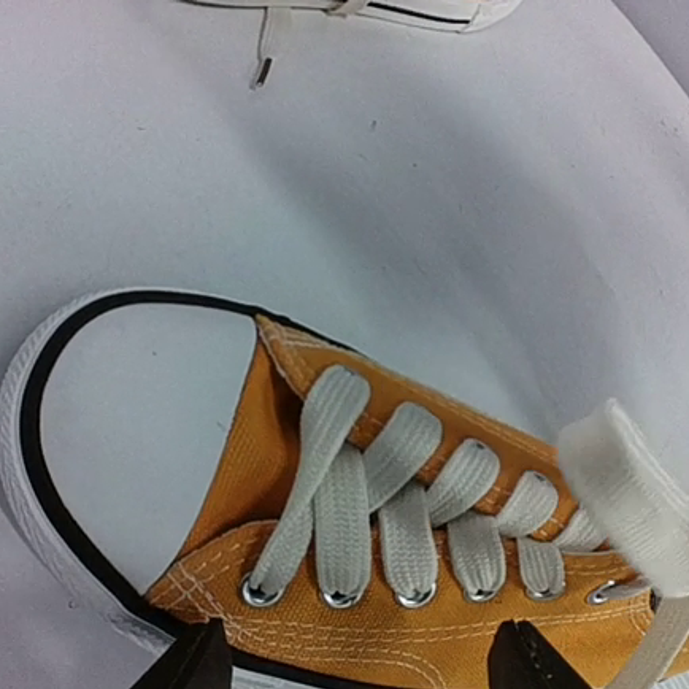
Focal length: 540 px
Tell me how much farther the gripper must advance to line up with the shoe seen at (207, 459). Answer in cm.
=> 1.8 centimetres.
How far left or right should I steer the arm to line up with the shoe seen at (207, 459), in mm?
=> Left 30 millimetres.
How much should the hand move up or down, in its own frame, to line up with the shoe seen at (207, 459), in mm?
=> Up 31 millimetres.
